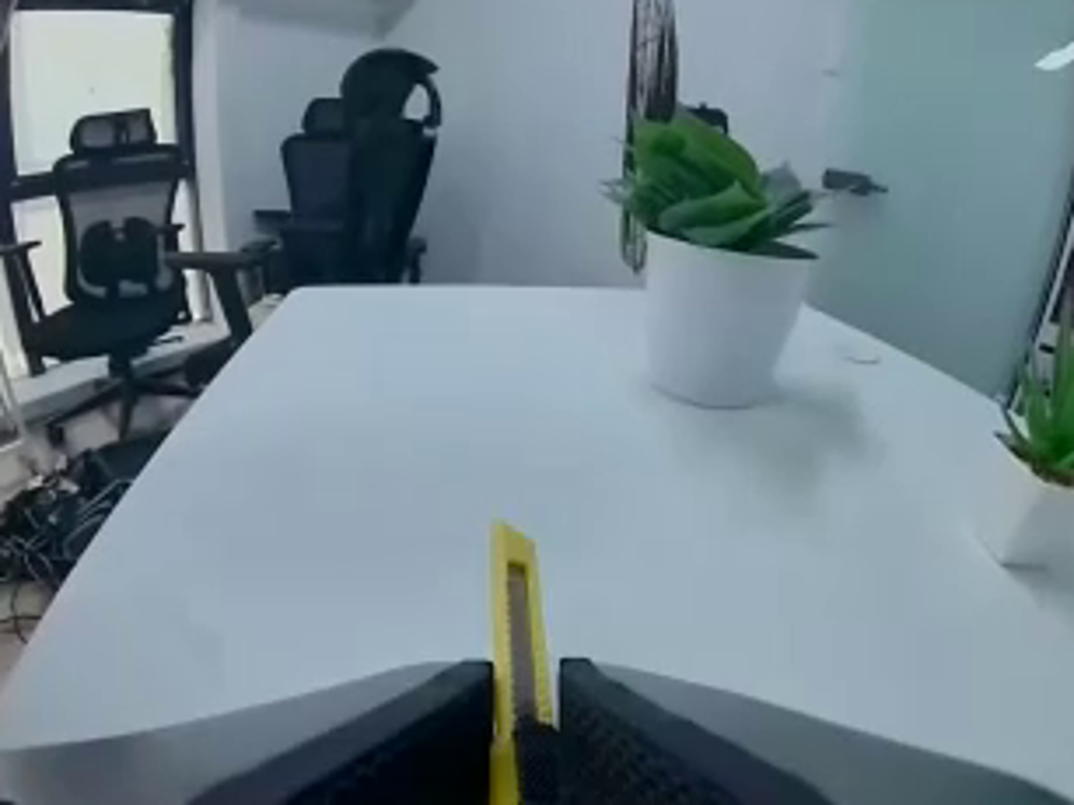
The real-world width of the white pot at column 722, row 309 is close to eight centimetres.
